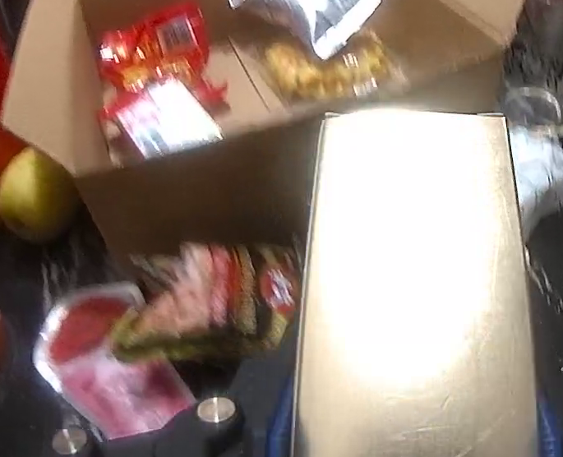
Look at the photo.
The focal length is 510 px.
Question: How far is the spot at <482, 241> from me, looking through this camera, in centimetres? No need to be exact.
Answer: 10 cm

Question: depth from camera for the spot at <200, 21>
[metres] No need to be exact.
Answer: 0.36 m

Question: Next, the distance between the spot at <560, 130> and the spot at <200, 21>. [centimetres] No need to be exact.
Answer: 28 cm

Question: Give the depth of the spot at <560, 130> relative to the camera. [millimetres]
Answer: 309 mm

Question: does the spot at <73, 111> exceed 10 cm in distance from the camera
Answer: Yes

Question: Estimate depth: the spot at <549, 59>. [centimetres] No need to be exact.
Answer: 26 cm

